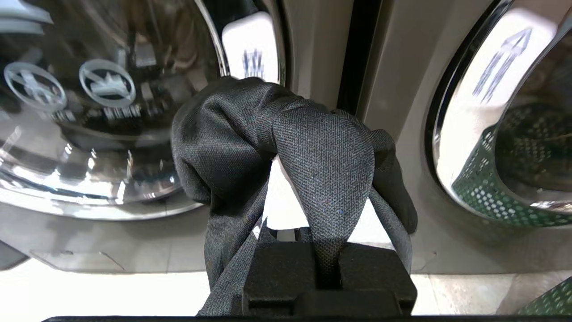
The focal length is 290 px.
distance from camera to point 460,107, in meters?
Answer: ~0.322 meters.
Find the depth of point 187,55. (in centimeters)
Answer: ~30.0 centimeters.
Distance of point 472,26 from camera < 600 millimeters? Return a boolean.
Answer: True
